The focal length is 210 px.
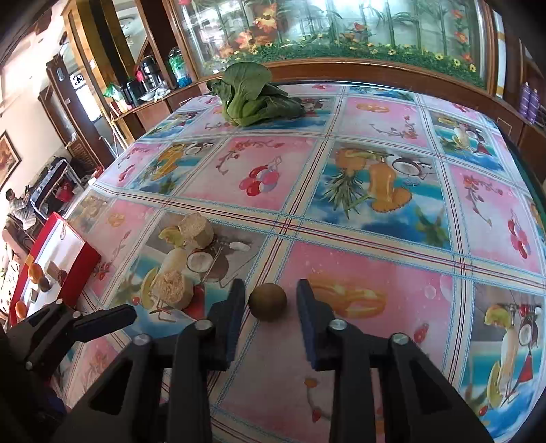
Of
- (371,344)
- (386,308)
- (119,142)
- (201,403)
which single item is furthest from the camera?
(119,142)

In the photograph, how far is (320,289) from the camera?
0.408ft

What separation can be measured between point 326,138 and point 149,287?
24.2 cm

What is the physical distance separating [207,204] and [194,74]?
1.355m

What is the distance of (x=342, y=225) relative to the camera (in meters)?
0.150

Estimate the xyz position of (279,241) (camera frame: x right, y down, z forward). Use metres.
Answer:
(0.007, 0.008, 0.153)

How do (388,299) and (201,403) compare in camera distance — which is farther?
(388,299)

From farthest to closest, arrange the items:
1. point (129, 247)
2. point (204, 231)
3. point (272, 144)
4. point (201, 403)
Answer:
point (272, 144)
point (129, 247)
point (204, 231)
point (201, 403)

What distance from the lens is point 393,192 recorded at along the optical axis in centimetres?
15.8

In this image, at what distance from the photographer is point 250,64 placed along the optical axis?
23.3 cm

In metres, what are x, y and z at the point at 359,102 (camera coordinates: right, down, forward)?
(0.144, -0.207, 0.271)

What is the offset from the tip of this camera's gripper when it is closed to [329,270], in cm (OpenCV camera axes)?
(3.7, -1.1, 0.2)

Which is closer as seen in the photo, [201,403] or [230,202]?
[201,403]

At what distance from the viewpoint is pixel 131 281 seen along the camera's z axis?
0.160 meters

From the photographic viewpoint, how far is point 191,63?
0.953m

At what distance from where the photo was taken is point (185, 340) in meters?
0.065

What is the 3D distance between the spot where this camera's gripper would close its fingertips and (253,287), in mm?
14

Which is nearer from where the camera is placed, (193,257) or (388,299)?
(388,299)

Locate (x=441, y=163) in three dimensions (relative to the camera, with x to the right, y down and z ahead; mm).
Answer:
(191, -75, 167)

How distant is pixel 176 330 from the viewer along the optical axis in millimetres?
125

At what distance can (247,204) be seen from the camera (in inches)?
7.22

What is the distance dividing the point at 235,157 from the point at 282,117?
0.112 meters

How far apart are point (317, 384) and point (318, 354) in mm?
46

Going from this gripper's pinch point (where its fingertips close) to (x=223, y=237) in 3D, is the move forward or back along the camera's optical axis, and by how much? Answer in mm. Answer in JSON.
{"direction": "forward", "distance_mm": 37}

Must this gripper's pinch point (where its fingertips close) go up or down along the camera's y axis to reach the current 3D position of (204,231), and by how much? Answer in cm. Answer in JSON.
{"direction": "up", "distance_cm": 3.6}

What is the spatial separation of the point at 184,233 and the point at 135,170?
0.836ft

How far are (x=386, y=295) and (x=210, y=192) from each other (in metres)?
0.181
